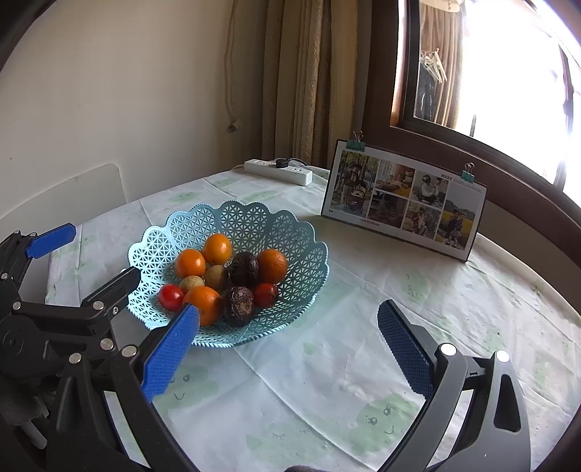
What distance is there between the pale blue lattice plastic basket located at (232,222) and pixel (238,127)? Give it in mm. Digits only.
Answer: 687
From this vantage point, how far off is pixel (116,127)? Give it in mm. Digits only.
Answer: 493
How far apart are pixel (164,197) and pixel (472,239) in real space, point to point? Give it in mm. Digits only.
Answer: 630
whats closer to the camera pixel (186,374) or pixel (303,145)
Answer: pixel (186,374)
Where along the depth axis is the pale blue lattice plastic basket located at (232,222), counting from the camera? Give it in mm. Digits only.
Answer: 304
How much distance separates the camera from pixel (359,318)? Give it in mm. Digits only.
Answer: 222
Compute the depth of pixel (472,239) in camera coordinates. Give it in mm. Digits only.
Answer: 298
the depth at pixel (238,127)? Give it in mm. Digits only.
Answer: 820
